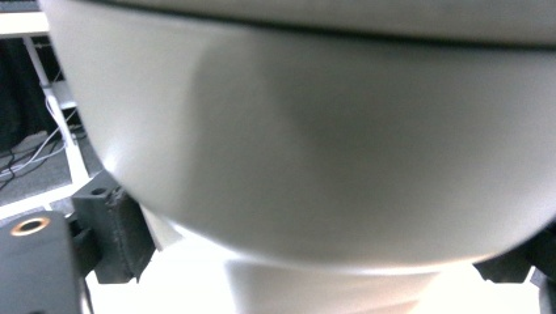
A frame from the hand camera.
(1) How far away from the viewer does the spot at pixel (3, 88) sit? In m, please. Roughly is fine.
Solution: 1.4 m
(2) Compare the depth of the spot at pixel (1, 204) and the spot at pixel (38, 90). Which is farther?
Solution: the spot at pixel (38, 90)
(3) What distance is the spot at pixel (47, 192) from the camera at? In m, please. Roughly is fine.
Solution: 1.3 m
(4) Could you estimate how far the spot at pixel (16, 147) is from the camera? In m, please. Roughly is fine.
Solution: 1.6 m
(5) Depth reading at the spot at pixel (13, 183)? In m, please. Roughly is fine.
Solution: 1.4 m
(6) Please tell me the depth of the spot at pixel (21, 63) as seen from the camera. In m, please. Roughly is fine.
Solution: 1.4 m
